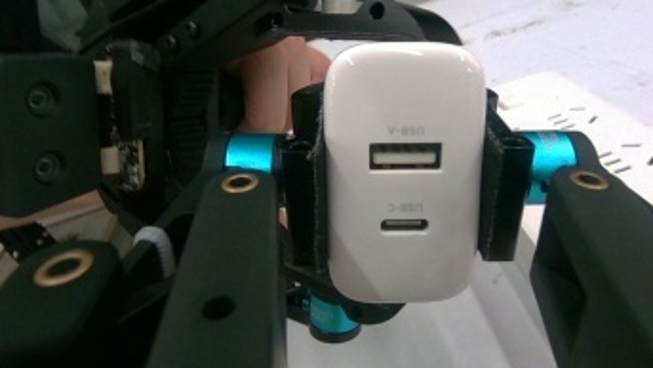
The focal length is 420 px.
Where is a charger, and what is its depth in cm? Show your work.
Position in the image: (404, 88)
Endpoints: (404, 44), (404, 302)
Span in the image = 302 - 44 = 258 px
Physical span ≈ 5.7 cm
Depth = focal length × physical span / span in the image = 420 × 5.7 / 258 = 9.3 cm
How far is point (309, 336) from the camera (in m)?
0.19
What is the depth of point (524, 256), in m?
0.18
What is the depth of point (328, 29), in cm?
11.5
